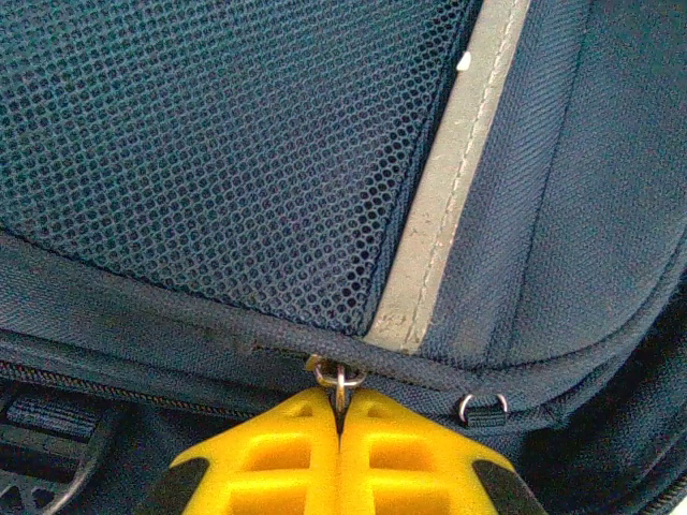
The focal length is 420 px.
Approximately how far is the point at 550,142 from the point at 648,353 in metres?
0.068

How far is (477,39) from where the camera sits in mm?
94

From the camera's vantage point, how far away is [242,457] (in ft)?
0.217

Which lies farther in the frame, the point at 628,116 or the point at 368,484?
the point at 628,116

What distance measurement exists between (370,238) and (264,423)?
0.043 metres

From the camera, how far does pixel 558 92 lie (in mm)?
102

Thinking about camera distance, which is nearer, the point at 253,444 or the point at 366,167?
the point at 253,444

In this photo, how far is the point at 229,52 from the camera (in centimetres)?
9.7

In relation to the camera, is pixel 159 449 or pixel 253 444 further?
pixel 159 449

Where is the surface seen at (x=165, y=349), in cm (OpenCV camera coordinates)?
(-4.0, 2.1, 9.8)

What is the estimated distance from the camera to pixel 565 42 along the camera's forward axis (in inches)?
4.11

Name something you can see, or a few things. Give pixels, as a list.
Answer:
- small metal ring (340, 378)

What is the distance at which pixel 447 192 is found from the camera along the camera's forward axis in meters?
0.089

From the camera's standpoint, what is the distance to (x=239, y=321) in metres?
0.084

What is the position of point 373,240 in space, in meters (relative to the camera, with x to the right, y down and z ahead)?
(0.008, -0.004, 0.092)

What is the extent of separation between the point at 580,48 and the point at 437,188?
60 millimetres

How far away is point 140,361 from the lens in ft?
0.325

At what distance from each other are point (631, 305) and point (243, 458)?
10.5 cm
